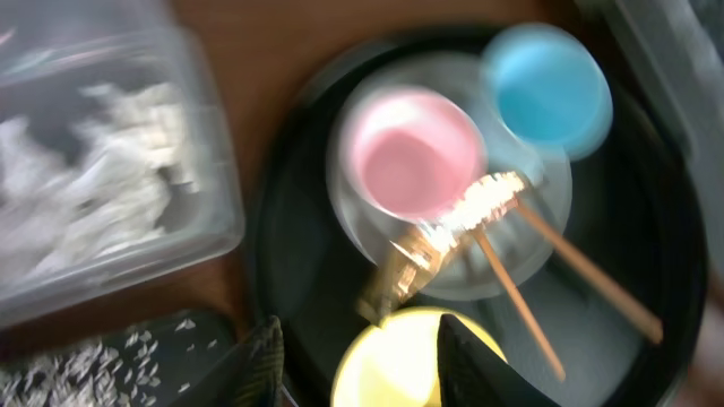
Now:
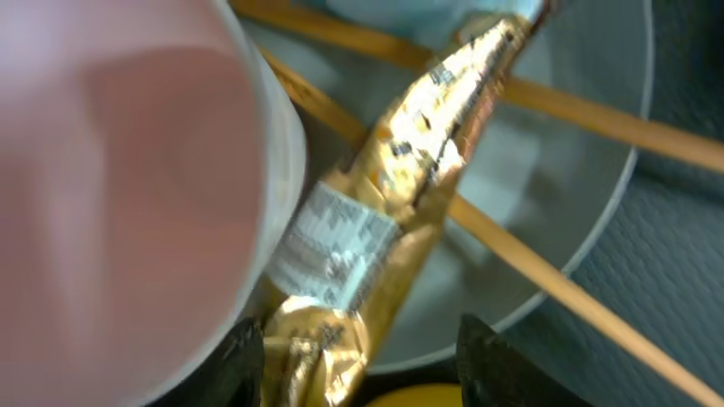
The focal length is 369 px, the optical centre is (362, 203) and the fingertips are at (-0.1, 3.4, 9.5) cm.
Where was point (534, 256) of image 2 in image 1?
[506, 274]
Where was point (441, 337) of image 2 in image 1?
[452, 293]
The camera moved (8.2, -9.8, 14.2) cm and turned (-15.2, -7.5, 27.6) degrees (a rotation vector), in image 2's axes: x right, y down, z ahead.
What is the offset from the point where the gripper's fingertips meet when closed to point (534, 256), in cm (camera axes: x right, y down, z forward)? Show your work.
In image 1: (506, 274)
Lens distortion: small
With the camera's turn undone = (506, 274) rotated by (15.2, 7.5, -27.6) degrees = (559, 88)
Parallax in y = 88 - 256 = -168 px
Pixels from centre = 88 - 203 = -115 px
Depth = (focal length × move down - pixels from centre × move ahead) / parallax = (369 × (-9.8) - (-115) × 14.2) / (-168) = (-3616.2 - (-1633)) / (-168) = -1983.2 / (-168) = 11.8 cm
Right of the camera = (x - centre x) × depth / focal length = (534 - 362) × 11.8 / 369 = 5.5 cm
Down from the camera = (y - centre y) × depth / focal length = (256 - 203) × 11.8 / 369 = 1.7 cm
Offset = (right, down, depth) - fingertips = (5.5, 1.7, 11.8) - (-0.1, 3.4, 9.5) = (5.6, -1.7, 2.3) cm
Would closing now pinch that exact spot? no
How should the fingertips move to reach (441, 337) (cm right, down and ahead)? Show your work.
In image 1: (452, 293)
Lens distortion: small
With the camera's turn undone = (452, 293) rotated by (15.2, 7.5, -27.6) degrees = (512, 134)
Parallax in y = 134 - 337 = -203 px
Pixels from centre = 134 - 203 = -69 px
Depth = (focal length × move down - pixels from centre × move ahead) / parallax = (369 × (-9.8) - (-69) × 14.2) / (-203) = (-3616.2 - (-979.8)) / (-203) = -2636.4 / (-203) = 13.0 cm
Right of the camera = (x - centre x) × depth / focal length = (441 - 362) × 13.0 / 369 = 2.8 cm
Down from the camera = (y - centre y) × depth / focal length = (337 - 203) × 13.0 / 369 = 4.7 cm
Offset = (right, down, depth) - fingertips = (2.8, 4.7, 13.0) - (-0.1, 3.4, 9.5) = (2.9, 1.3, 3.5) cm
Would closing now pinch that exact spot? no
